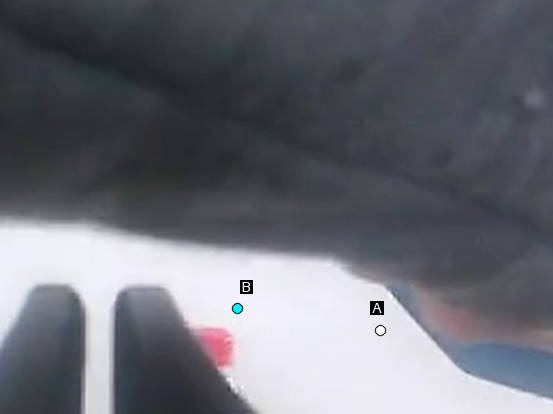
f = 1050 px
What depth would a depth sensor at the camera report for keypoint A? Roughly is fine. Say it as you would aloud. Ninety-five centimetres.
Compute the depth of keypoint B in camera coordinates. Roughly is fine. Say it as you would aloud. Eighty-seven centimetres.
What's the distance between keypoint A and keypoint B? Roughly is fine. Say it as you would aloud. Fifteen centimetres.
